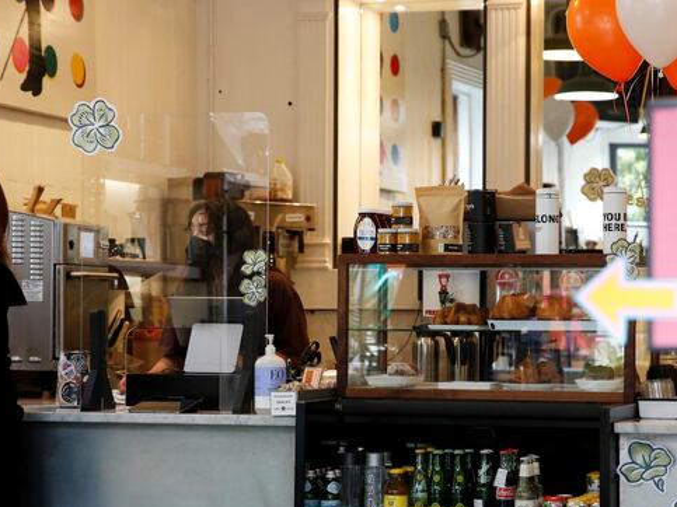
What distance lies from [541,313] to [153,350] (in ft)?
4.56

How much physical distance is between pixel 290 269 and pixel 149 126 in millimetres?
3146

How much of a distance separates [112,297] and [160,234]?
1.07ft

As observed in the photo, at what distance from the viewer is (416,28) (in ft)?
30.8

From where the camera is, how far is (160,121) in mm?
5004

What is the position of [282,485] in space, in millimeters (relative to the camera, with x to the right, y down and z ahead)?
(-176, 729, 4374)

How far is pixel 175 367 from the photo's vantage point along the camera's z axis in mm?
4720

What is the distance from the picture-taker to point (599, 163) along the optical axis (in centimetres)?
1217

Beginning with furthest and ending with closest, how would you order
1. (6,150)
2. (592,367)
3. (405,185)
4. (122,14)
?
(405,185) > (122,14) > (6,150) > (592,367)

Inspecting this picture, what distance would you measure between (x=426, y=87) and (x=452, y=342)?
562 centimetres

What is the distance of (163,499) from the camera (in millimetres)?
4482

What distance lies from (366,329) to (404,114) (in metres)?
5.14

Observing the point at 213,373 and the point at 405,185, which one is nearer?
the point at 213,373

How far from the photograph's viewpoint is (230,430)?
14.5 ft

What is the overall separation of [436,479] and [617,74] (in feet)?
7.81

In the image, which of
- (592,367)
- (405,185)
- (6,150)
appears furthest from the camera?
(405,185)

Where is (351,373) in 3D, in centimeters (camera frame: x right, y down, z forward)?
(4, 37, 433)

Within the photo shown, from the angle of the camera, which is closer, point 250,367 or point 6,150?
point 250,367

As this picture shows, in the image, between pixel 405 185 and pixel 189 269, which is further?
pixel 405 185

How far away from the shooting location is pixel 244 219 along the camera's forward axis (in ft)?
15.6

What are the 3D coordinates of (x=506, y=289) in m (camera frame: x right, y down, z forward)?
(0.51, 0.11, 4.24)

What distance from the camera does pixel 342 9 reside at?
8204 millimetres

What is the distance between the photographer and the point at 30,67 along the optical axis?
22.1ft
